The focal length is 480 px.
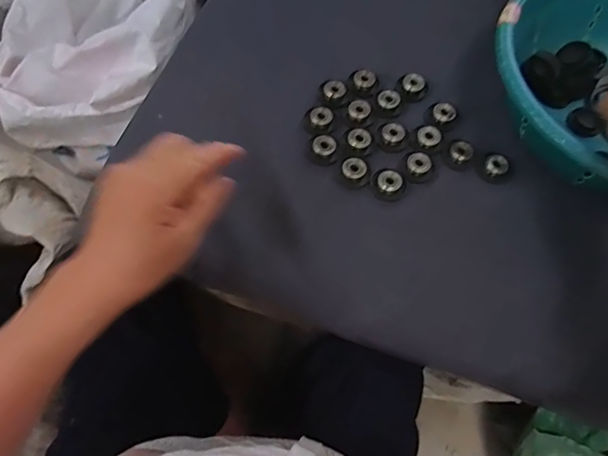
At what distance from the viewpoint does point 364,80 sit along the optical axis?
1.615ft

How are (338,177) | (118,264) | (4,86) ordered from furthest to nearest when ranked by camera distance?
(4,86) > (338,177) > (118,264)

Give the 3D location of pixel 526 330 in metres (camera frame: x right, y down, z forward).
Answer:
(0.176, 0.081, 0.383)

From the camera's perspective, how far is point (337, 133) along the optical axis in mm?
473

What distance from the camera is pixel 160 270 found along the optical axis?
313 mm

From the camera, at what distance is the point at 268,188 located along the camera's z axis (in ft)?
1.413

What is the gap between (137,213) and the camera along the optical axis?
301mm

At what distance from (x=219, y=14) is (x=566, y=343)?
0.578 metres

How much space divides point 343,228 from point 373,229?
2.7cm

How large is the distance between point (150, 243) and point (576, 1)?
0.474 metres

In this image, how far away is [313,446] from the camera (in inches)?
16.49

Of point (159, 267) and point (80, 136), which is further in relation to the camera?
point (80, 136)

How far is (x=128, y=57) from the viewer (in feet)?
2.062

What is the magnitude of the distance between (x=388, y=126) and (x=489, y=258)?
15.4 cm

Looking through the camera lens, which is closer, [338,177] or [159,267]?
[159,267]

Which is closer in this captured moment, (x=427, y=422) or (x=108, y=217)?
(x=108, y=217)

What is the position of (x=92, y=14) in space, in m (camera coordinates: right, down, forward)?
(-0.321, -0.323, 0.732)

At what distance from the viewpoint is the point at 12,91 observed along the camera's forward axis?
63.2 cm

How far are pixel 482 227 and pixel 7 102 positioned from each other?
1.914 ft

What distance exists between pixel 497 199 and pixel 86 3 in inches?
26.09

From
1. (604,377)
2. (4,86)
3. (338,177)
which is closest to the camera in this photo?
(604,377)

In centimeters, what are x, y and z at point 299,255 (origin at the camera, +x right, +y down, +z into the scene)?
(-0.4, 2.5, 42.5)

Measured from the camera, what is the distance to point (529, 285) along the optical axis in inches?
15.43
